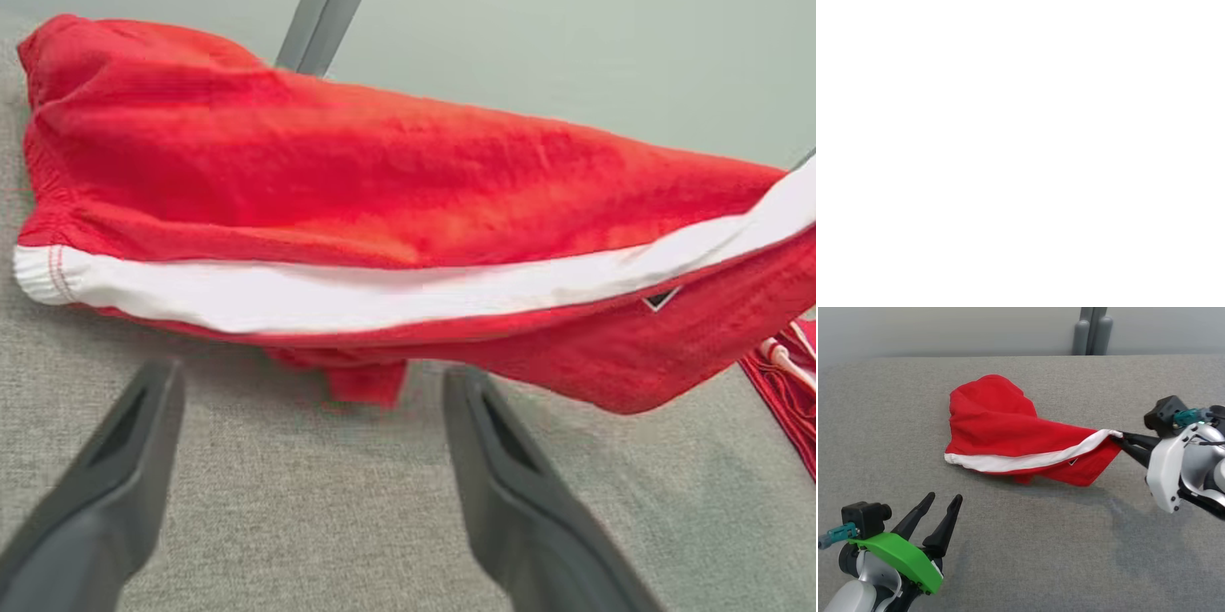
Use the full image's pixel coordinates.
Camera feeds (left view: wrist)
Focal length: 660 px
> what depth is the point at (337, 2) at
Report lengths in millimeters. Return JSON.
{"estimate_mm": 682}
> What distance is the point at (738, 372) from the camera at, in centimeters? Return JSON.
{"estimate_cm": 45.1}
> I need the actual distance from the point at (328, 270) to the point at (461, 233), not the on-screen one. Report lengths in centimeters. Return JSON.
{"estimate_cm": 4.7}
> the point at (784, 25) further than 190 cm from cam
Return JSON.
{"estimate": false}
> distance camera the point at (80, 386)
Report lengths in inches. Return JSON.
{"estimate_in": 7.7}
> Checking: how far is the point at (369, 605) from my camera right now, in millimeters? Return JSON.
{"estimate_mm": 209}
